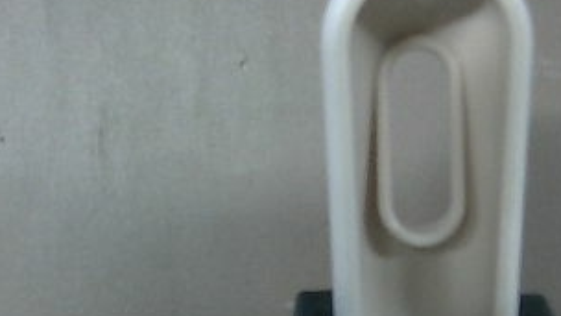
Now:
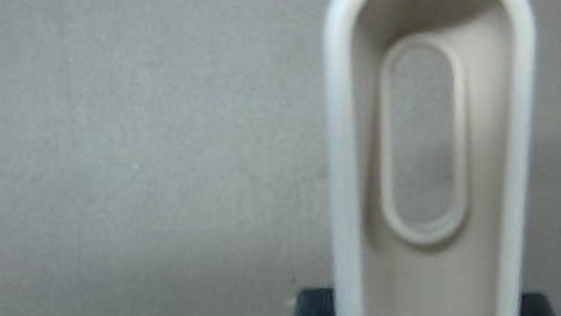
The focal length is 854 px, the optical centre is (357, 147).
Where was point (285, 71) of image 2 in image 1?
out of view
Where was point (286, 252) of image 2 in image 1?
out of view
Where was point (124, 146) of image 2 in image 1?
out of view
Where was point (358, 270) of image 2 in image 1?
moved
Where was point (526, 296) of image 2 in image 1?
on the gripper
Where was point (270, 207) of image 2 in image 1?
out of view
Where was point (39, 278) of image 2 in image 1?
out of view
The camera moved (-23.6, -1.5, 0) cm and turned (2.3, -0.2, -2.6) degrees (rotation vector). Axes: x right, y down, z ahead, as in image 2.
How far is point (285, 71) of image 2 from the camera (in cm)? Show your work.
Same point in image 1: out of view, so can't triangulate
Estimated depth ≈ 24.1 cm
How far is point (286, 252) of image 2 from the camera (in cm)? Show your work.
Same point in image 1: out of view, so can't triangulate
Estimated depth ≈ 23.4 cm
